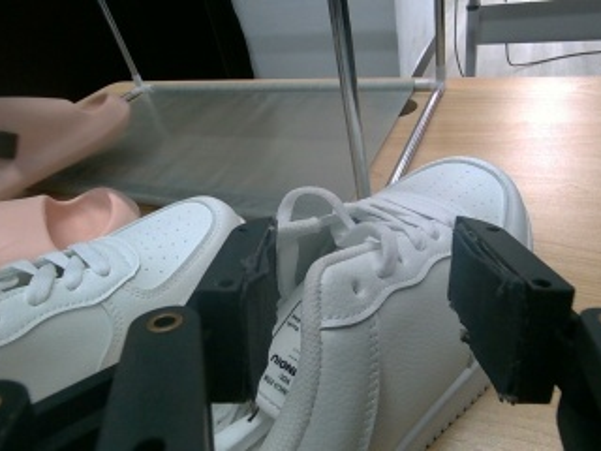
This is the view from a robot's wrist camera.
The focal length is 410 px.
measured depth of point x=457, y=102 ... 16.6 inches
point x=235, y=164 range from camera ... 16.3 inches
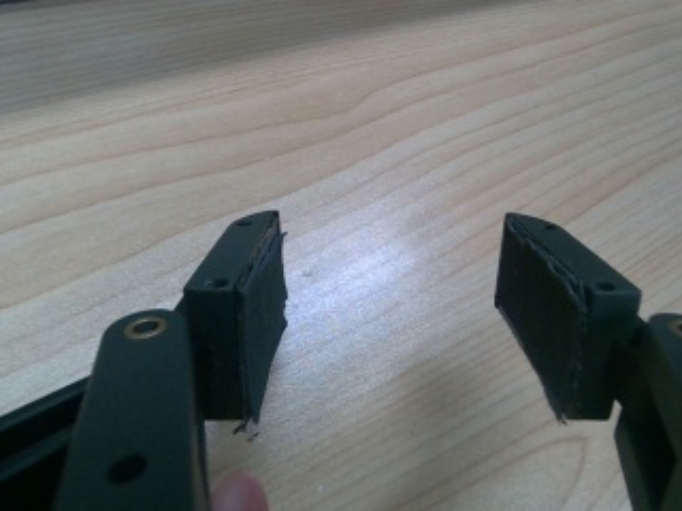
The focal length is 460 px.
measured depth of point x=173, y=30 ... 6.2 inches
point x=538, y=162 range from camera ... 6.5 inches
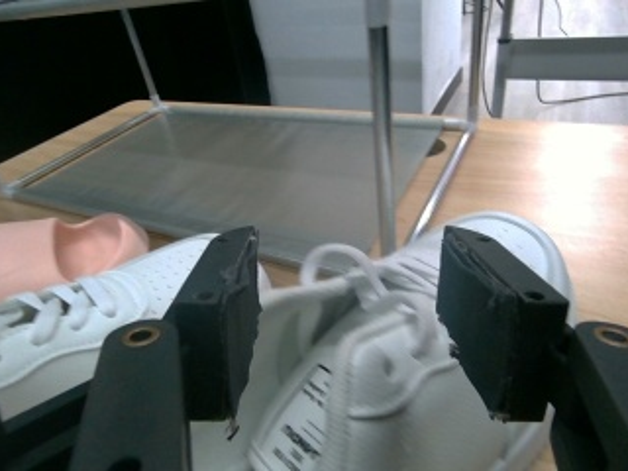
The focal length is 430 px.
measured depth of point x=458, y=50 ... 84.8 inches
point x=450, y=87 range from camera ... 84.1 inches
